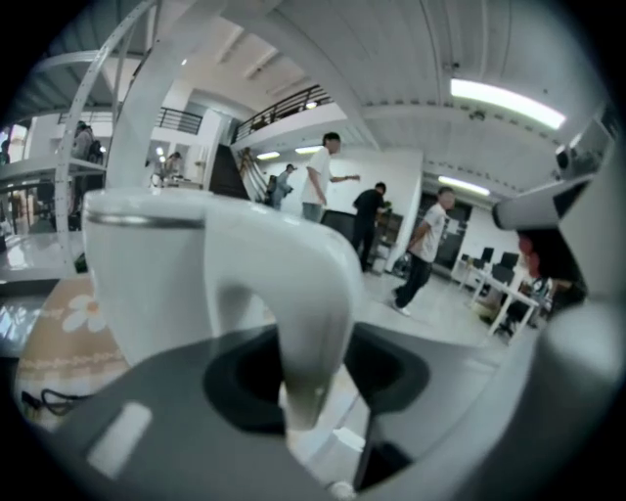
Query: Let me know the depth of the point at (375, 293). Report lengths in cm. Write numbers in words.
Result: Two hundred five centimetres.
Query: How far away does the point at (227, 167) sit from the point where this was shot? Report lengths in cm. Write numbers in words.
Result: Three hundred ninety-one centimetres.
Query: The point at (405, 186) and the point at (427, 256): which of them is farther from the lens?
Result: The point at (405, 186).
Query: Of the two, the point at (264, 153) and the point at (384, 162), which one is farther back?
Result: The point at (264, 153).
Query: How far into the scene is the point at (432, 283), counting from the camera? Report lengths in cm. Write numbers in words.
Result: Three hundred three centimetres.
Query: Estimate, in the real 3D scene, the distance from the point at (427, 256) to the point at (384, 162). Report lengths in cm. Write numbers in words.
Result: Two hundred forty-eight centimetres.
